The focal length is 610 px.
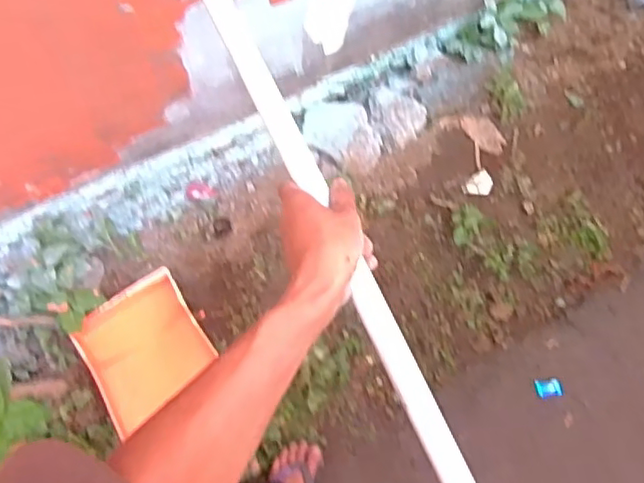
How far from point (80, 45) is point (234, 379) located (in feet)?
3.528

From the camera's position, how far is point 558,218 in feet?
5.355

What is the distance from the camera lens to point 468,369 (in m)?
1.531

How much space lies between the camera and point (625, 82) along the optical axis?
177.5 centimetres

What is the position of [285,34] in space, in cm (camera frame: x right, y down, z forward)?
(-8.9, -49.5, 143.4)

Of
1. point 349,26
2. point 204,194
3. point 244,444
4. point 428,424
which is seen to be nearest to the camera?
point 244,444

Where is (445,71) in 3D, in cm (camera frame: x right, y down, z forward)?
(35.0, -48.8, 175.1)

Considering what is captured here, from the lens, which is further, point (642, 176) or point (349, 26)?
point (642, 176)

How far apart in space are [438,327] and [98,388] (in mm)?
838

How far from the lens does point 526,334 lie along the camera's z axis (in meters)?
1.552

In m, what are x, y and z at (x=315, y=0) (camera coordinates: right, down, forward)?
(-0.017, -0.557, 1.386)

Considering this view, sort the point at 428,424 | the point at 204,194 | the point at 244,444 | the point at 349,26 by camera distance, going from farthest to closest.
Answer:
the point at 204,194 > the point at 349,26 > the point at 428,424 > the point at 244,444

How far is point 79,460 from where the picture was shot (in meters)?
0.358

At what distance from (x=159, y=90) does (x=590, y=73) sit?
1.218 m

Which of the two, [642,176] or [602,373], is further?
[642,176]

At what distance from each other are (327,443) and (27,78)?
107.5cm

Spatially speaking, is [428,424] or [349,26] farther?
[349,26]

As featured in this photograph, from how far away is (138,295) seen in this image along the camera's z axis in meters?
1.503

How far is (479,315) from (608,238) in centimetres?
40.1

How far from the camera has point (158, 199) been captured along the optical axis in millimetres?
1663

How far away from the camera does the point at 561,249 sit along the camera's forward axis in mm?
1608

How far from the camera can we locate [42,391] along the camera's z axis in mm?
1448

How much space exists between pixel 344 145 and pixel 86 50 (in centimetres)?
70.2
